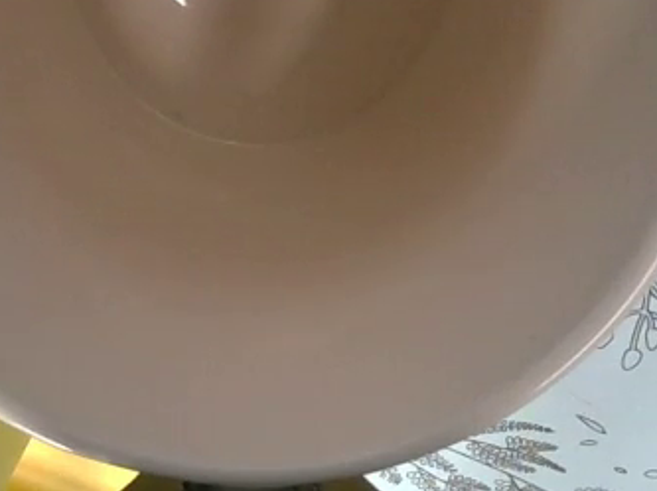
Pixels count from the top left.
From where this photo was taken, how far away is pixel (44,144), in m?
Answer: about 0.109 m
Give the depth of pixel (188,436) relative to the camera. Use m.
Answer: about 0.080 m
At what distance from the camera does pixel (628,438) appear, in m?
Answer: about 0.198 m
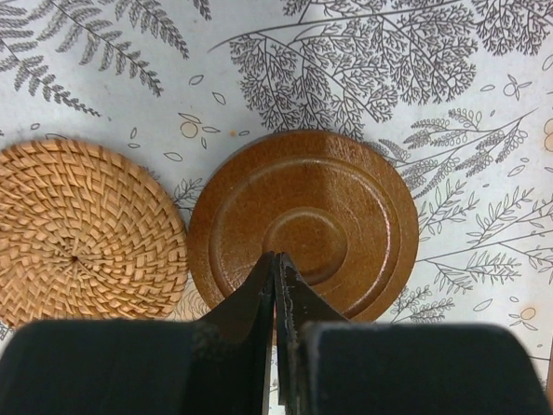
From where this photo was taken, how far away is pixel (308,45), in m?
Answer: about 0.156 m
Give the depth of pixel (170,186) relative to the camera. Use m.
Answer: about 0.169 m
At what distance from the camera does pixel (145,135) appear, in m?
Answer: about 0.162 m
